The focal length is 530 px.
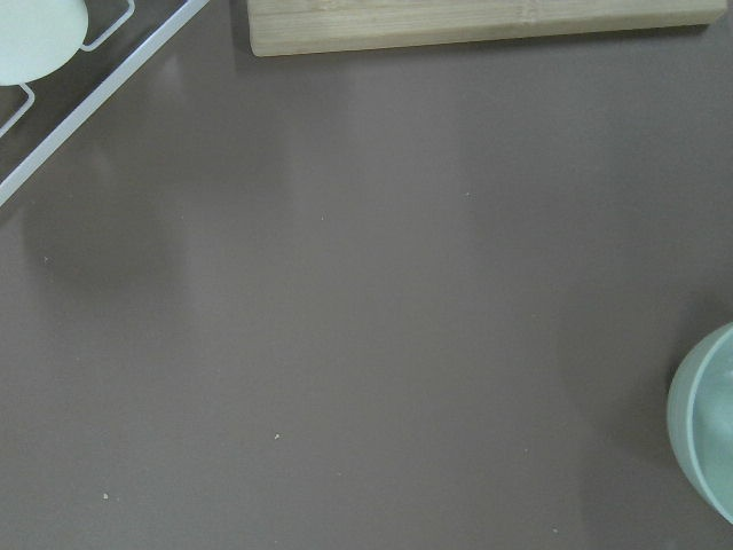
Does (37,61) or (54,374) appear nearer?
(37,61)

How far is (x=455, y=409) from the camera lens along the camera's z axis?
342 millimetres

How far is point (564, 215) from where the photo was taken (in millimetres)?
358

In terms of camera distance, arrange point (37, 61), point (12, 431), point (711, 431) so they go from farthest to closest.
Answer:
point (711, 431), point (12, 431), point (37, 61)

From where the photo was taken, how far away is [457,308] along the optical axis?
1.143 ft

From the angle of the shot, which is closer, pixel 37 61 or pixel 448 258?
pixel 37 61

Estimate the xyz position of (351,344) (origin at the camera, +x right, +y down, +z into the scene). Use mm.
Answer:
(-10, 42, 342)

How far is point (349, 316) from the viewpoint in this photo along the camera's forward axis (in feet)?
1.127

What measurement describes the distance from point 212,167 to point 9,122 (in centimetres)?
12.9

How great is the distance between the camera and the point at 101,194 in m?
0.340

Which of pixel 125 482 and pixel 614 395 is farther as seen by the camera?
pixel 614 395

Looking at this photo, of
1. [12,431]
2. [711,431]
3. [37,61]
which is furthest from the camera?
[711,431]

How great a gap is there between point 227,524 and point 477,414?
0.170 meters

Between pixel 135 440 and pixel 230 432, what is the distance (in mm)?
58

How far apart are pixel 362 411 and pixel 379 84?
21.7cm

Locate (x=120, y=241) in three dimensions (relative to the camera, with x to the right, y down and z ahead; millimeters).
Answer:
(-156, -24, 339)

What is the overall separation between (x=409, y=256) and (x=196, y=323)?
0.469 feet

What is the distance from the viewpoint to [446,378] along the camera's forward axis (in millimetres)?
344

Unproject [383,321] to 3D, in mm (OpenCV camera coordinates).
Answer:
(10, 28, 345)

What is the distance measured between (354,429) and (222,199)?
0.170 meters

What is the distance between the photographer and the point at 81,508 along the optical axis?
32.3 centimetres

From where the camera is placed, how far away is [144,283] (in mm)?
337

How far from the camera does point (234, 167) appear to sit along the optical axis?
0.347 meters
